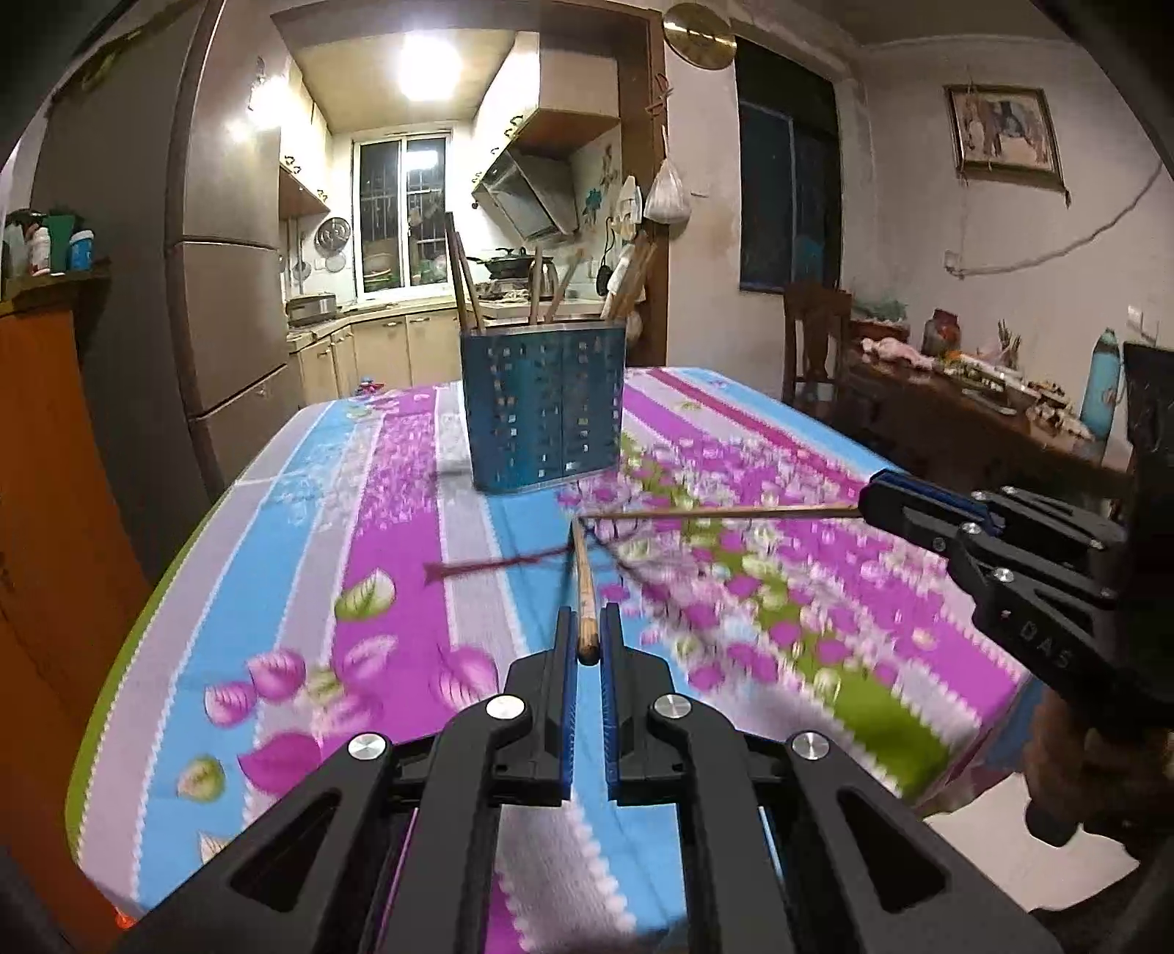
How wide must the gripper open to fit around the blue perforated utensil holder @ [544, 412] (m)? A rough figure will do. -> I'd say 0.14 meters.
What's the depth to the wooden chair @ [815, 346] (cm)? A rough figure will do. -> About 187 centimeters from the camera.
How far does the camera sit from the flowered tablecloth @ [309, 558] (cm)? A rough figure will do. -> Approximately 30 centimeters.
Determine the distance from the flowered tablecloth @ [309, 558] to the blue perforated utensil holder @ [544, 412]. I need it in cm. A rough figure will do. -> I get 23 centimeters.
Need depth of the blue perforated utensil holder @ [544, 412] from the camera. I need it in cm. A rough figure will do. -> Roughly 38 centimeters from the viewpoint.
